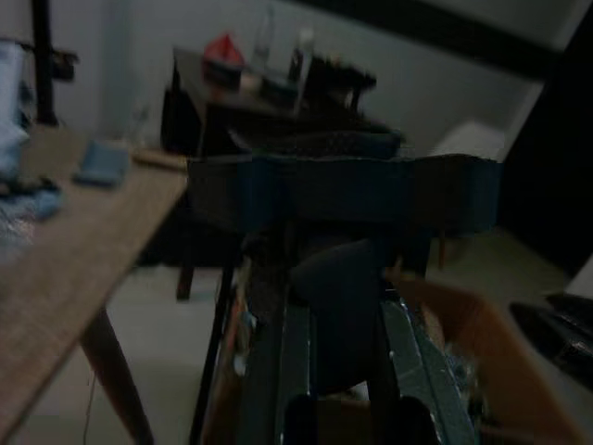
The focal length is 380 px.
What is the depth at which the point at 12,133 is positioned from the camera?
373 mm

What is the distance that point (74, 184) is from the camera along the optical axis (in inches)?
15.66

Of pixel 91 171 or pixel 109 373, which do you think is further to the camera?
pixel 109 373

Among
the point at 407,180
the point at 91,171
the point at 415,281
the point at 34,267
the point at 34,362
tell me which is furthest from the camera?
the point at 415,281

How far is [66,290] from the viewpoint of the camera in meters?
0.28

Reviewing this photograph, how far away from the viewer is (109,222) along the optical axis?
1.184ft

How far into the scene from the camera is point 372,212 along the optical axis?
96 millimetres

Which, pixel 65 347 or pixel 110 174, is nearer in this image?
pixel 65 347

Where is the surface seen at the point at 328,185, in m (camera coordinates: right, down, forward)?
(0.007, -0.010, 0.097)

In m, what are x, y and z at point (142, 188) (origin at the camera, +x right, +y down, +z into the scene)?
(-0.182, -0.041, 0.430)

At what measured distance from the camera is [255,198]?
9.7 centimetres

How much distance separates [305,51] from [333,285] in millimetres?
1397

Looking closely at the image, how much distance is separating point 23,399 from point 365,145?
227mm

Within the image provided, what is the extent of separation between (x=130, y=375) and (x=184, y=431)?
0.37 m

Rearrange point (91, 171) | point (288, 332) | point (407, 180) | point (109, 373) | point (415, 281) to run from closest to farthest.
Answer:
point (288, 332) → point (407, 180) → point (91, 171) → point (109, 373) → point (415, 281)

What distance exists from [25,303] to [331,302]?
10.60 inches

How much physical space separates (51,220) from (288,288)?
1.122ft

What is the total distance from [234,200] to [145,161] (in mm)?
427

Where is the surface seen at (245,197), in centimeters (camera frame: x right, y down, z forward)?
(-1.4, -0.7, 9.5)

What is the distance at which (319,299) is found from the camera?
84 millimetres

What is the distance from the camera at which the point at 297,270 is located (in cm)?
8.6

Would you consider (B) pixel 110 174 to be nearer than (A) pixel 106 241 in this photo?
No

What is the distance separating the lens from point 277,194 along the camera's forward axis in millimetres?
103
